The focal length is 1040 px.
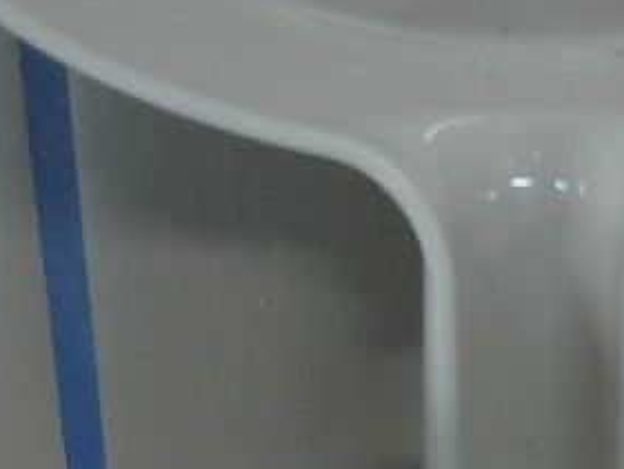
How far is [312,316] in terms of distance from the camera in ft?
0.77

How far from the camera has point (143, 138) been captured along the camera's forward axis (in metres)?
0.23

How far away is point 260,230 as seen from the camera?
23.0 centimetres

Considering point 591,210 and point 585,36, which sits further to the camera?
point 585,36

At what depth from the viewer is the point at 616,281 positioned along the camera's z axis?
14.9 centimetres

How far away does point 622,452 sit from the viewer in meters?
0.14

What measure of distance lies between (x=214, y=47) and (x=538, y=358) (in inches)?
2.85

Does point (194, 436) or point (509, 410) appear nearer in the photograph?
point (509, 410)

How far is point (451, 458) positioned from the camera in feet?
0.50

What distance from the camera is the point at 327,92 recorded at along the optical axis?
0.17 metres

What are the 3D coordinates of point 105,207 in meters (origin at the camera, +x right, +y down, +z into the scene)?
(-0.044, -0.006, 0.235)

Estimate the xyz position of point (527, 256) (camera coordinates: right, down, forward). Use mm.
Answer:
(32, 3, 153)

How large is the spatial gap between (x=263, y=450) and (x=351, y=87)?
105 millimetres

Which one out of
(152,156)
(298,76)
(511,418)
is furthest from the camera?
(152,156)

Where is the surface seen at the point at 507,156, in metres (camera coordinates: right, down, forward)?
(0.030, -0.012, 0.156)

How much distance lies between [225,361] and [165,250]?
0.094 ft

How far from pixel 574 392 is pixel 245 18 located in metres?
0.09

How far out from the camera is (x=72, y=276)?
24.1 cm

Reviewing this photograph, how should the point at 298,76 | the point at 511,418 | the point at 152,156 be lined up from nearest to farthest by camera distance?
the point at 511,418, the point at 298,76, the point at 152,156

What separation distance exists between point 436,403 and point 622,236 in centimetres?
3.7

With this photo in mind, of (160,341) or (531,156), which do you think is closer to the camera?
(531,156)

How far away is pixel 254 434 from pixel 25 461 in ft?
0.19

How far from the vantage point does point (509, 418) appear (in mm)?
151
